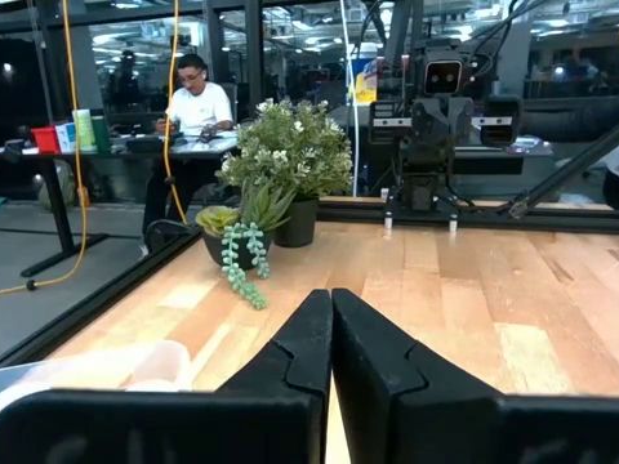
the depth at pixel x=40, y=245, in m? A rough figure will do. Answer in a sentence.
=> Relative to the camera, pixel x=40, y=245 sits at a depth of 3.02 m.
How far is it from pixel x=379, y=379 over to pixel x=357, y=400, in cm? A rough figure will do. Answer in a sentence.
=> Pixel x=379, y=379 and pixel x=357, y=400 are 2 cm apart.
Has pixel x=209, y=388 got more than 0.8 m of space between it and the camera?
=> no
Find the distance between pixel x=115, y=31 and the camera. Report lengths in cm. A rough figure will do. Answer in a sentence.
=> Looking through the camera, pixel x=115, y=31 is about 340 cm away.
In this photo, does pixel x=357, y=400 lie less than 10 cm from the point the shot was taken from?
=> yes
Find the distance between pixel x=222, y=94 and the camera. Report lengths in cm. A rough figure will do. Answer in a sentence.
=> From the viewpoint of this photo, pixel x=222, y=94 is 270 cm away.
